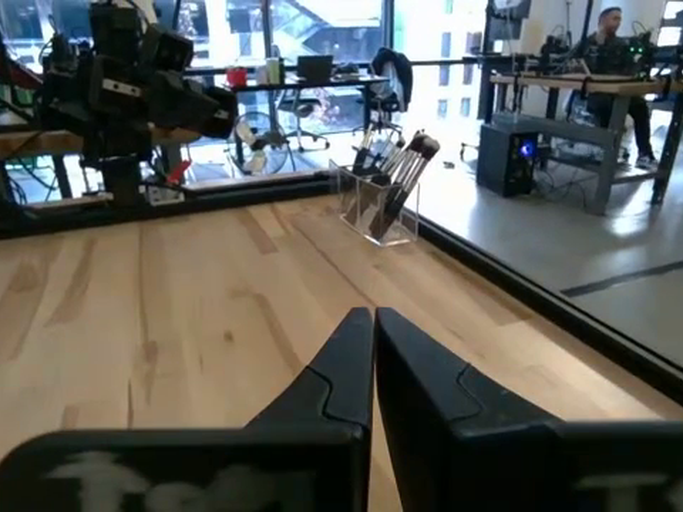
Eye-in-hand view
<question>How far is the spot at pixel column 299, row 134 from me, looking through this camera? A rough figure will do. Use a full sentence.</question>
<answer>From the viewpoint of this photo, the spot at pixel column 299, row 134 is 4.5 m away.</answer>
<question>I want to know how far the spot at pixel column 545, row 93 is from the spot at pixel column 299, row 134. A rough figure will do. Use a full sentence.</question>
<answer>The segment joining the spot at pixel column 545, row 93 and the spot at pixel column 299, row 134 has a length of 2.2 m.</answer>
<question>How far is the spot at pixel column 106, row 27 to the spot at pixel column 628, row 60? A rough figure will do. Use a full sentence.</question>
<answer>The spot at pixel column 106, row 27 and the spot at pixel column 628, row 60 sit about 3.6 m from each other.</answer>
<question>Distance of the spot at pixel column 547, row 401 relative to the spot at pixel column 332, row 204? A rough figure will do. Use a full sentence.</question>
<answer>Between the spot at pixel column 332, row 204 and the spot at pixel column 547, row 401, the distance is 0.5 m.</answer>
<question>Tell me which of the spot at pixel column 106, row 27 and the spot at pixel column 628, row 60 sits nearer to the lens. Use a full sentence.</question>
<answer>For the spot at pixel column 106, row 27 versus the spot at pixel column 628, row 60, closer to the camera is the spot at pixel column 106, row 27.</answer>
<question>Distance from camera to the spot at pixel column 545, row 93: does it exceed 8.6 m?</question>
<answer>no</answer>
<question>Compare the depth of the spot at pixel column 669, row 43 and the spot at pixel column 332, row 204; which is closer to the camera? Use a full sentence.</question>
<answer>From the camera's viewpoint, the closer of the spot at pixel column 669, row 43 and the spot at pixel column 332, row 204 is the spot at pixel column 332, row 204.</answer>
